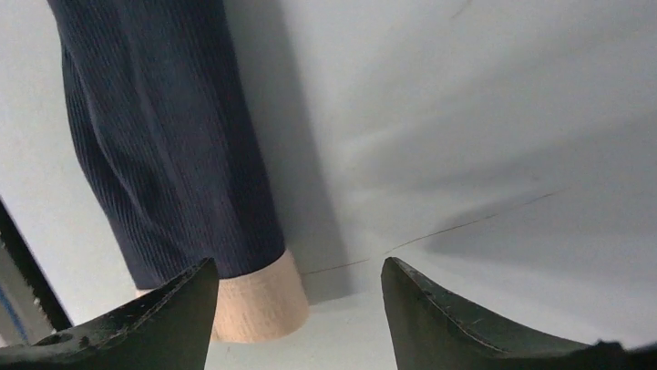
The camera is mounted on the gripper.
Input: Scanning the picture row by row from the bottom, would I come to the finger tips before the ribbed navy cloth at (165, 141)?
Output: yes
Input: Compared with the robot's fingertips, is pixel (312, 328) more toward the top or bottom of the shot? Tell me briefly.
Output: Pixel (312, 328) is nearer the bottom of the shot than the robot's fingertips.
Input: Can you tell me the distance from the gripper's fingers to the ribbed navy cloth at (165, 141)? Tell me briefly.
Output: approx 7.3 cm
